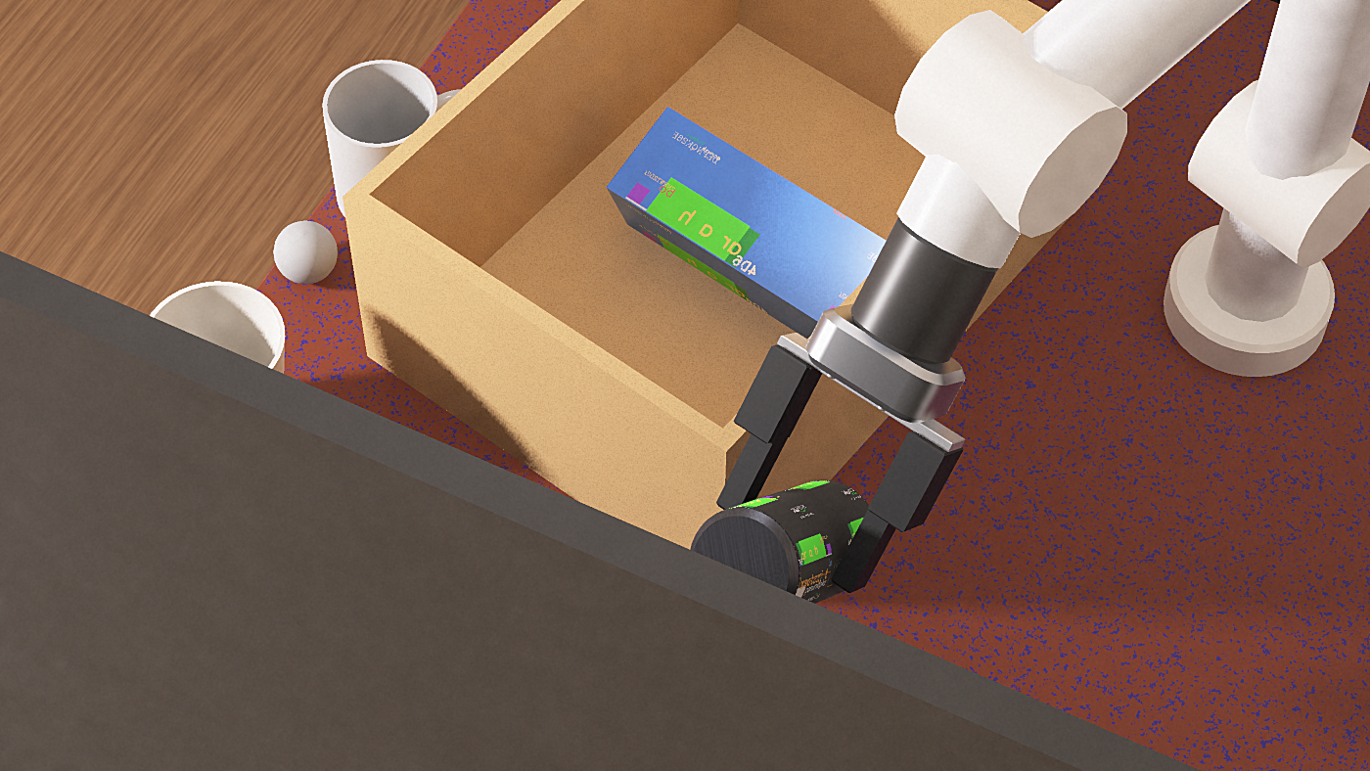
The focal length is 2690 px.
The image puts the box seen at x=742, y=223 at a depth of 5.8 feet.
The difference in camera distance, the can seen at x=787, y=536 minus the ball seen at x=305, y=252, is -1.2 feet.
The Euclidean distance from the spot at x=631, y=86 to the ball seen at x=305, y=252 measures 0.9 feet.
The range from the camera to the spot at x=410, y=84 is 6.0 feet.
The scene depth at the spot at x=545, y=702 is 3.9 feet.
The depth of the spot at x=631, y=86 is 6.2 feet.
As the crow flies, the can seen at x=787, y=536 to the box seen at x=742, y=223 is 1.2 feet.
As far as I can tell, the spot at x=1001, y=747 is 3.4 feet from the camera.
